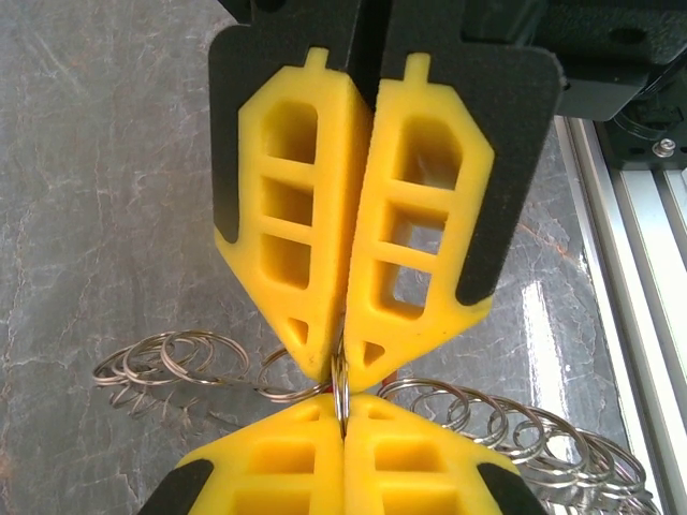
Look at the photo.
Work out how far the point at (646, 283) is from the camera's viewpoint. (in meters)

0.270 m

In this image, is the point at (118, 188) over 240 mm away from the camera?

Yes

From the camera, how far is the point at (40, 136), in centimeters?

37.1 cm

